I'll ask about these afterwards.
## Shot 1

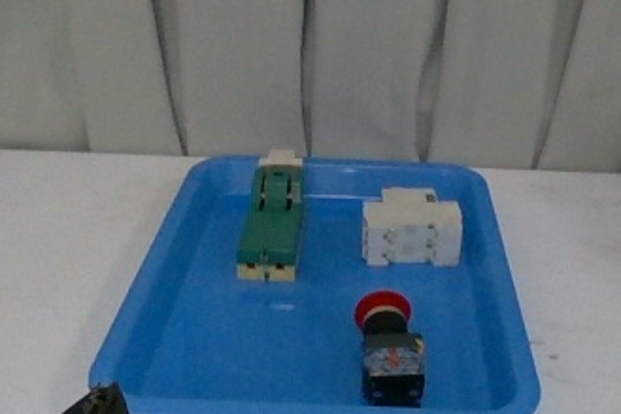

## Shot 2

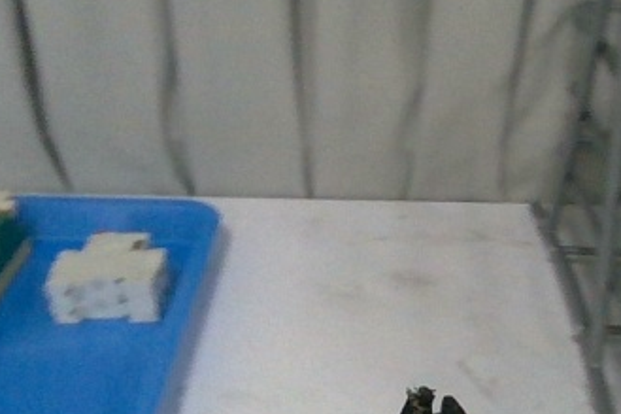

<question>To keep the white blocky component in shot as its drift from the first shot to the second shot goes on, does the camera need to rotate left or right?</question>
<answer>Left.</answer>
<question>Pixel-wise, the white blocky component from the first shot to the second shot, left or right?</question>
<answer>Left.</answer>
